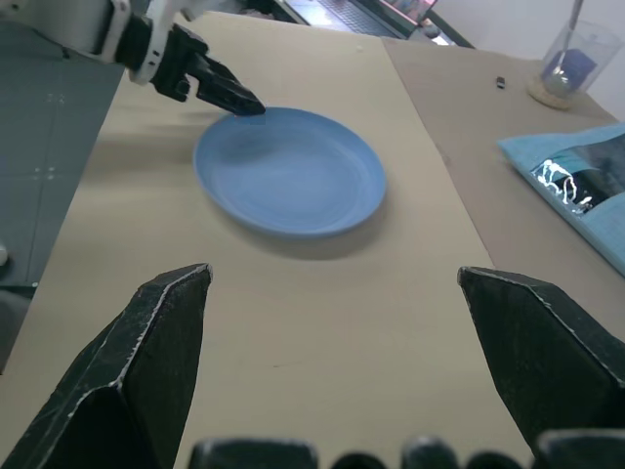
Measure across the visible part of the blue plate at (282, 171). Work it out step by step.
Physical size: about 19.0 cm
Endpoints: (194, 159), (386, 185)
Apparent size = sqrt((386 - 194)^2 + (185 - 159)^2) = 194 px
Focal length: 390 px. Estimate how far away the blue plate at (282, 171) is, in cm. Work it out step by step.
Depth = focal length * physical size / apparent size = 390 * 19.0 / 194 = 38.2 cm
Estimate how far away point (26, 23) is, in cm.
28.8
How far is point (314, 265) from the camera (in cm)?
32.7
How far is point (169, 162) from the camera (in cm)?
37.3
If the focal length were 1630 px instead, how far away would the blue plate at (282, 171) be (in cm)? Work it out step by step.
Depth = focal length * physical size / apparent size = 1630 * 19.0 / 194 = 159.6 cm
